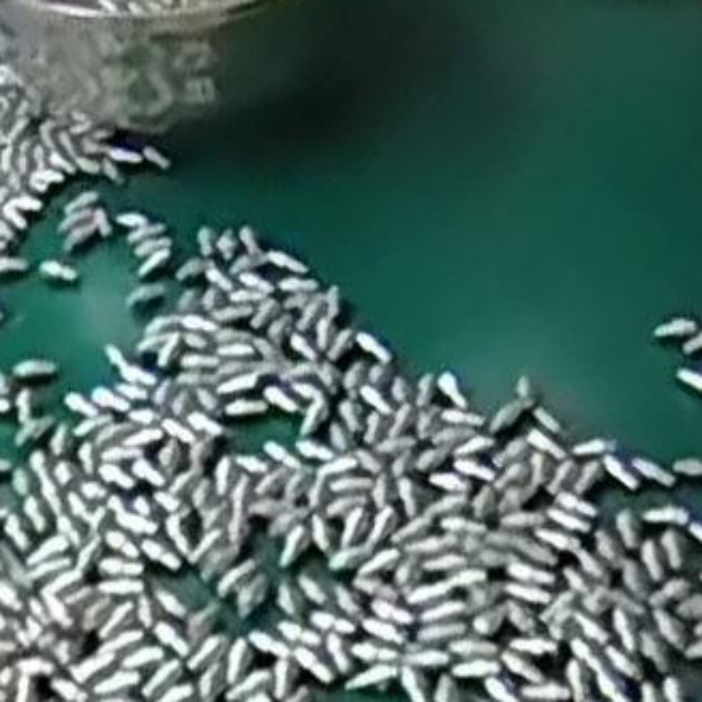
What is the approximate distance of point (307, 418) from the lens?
40.2 cm

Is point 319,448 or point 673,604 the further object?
point 319,448

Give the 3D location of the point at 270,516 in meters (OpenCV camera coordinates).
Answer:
(-0.018, 0.037, 0.381)

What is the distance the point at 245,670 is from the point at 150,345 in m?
0.10

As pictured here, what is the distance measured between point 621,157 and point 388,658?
278 millimetres

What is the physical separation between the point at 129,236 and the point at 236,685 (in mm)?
150

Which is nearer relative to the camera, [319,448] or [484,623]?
[484,623]

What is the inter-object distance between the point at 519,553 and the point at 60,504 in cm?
10.5

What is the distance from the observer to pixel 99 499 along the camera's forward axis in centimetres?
38.5

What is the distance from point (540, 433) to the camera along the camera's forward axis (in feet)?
1.30

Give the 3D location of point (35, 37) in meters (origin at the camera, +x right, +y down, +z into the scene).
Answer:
(-0.085, -0.084, 0.443)

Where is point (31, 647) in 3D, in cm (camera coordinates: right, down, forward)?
(-6.7, 6.2, 35.5)

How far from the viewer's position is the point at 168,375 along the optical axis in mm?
415

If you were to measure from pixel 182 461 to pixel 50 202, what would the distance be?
11.0 cm

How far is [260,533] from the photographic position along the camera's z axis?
0.38m

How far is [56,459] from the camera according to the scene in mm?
396

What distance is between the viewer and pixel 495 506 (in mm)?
380

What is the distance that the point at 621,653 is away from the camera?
0.35 metres

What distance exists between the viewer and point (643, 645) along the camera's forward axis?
1.155ft
